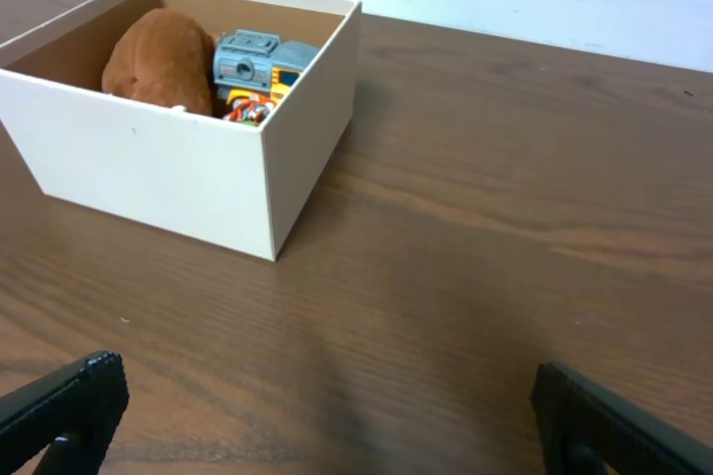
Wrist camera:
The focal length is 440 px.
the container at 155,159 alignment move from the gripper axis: left: 0.097 m / up: 0.007 m
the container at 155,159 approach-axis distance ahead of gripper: 0.167 m
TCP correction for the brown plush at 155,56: left: 0.124 m / up: 0.057 m
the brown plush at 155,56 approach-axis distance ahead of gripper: 0.263 m
